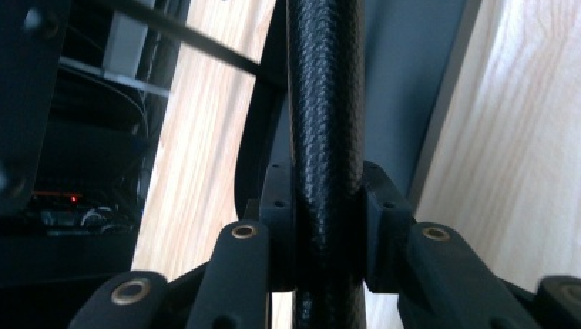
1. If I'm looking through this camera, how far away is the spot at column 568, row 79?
I'd say 16.2 centimeters.
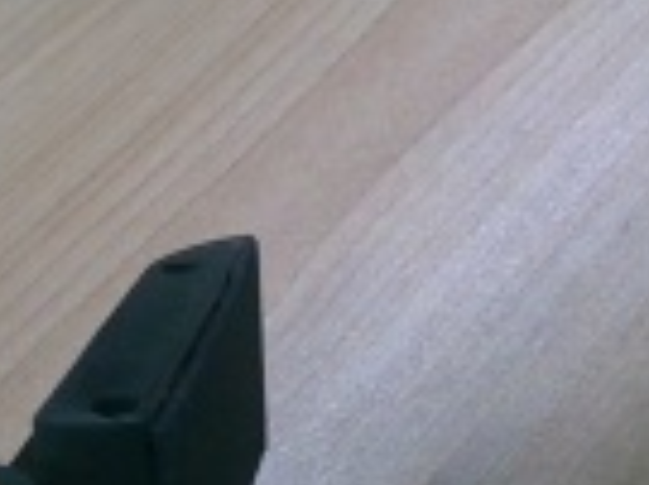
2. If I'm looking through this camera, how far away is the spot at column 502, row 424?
I'd say 12.5 centimeters.
